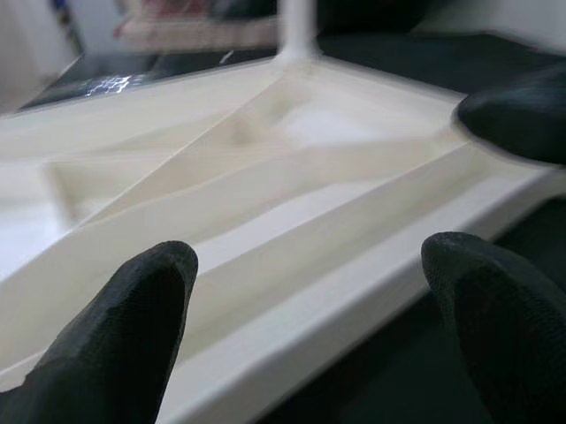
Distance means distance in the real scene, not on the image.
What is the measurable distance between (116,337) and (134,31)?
1.052 m

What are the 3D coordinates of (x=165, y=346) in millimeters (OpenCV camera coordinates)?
(-27, 30, 79)

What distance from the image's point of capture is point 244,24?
91.5 centimetres

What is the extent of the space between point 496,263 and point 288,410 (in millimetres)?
119

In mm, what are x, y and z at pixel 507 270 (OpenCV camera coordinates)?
(45, 12, 72)

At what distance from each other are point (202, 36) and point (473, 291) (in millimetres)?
1003

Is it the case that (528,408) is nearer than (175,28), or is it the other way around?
(528,408)

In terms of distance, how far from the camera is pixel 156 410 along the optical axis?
0.241 ft

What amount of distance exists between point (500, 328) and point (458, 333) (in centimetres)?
1.2

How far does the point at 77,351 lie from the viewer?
0.057m

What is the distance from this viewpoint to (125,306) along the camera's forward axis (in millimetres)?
66

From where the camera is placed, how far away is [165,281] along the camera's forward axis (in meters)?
0.082

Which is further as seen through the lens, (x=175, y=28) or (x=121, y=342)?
(x=175, y=28)

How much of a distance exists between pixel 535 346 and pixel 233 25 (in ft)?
3.291

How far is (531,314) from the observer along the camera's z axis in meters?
0.065

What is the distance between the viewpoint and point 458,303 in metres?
0.085

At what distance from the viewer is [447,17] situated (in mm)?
865

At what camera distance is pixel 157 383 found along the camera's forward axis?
7.4 cm

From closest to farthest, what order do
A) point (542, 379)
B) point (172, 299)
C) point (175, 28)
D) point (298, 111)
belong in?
1. point (542, 379)
2. point (172, 299)
3. point (298, 111)
4. point (175, 28)

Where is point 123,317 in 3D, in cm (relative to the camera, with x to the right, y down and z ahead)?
(-3.0, 1.9, 6.5)

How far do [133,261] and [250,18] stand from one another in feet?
3.219

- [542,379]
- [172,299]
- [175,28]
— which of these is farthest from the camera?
[175,28]

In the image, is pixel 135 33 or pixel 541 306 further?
pixel 135 33
